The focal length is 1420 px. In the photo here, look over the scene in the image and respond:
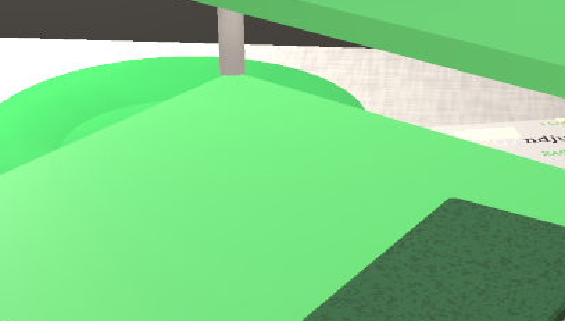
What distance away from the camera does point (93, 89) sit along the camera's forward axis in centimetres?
101.1

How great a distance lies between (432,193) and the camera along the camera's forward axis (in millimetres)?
554

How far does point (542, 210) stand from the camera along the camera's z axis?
0.539 m

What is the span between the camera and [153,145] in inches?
23.59

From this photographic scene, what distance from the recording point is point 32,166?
0.582 meters

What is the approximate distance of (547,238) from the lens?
0.444m

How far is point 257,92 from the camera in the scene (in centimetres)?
65.0

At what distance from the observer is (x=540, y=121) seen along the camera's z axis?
935 mm

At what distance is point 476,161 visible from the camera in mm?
579
